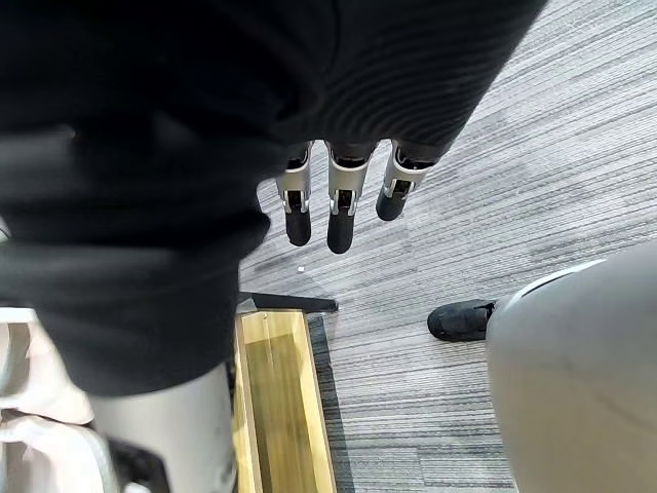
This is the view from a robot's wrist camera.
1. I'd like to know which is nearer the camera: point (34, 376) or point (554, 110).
Looks like point (34, 376).
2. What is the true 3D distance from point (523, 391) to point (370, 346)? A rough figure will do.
It comes to 48 centimetres.
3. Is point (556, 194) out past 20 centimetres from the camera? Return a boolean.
True
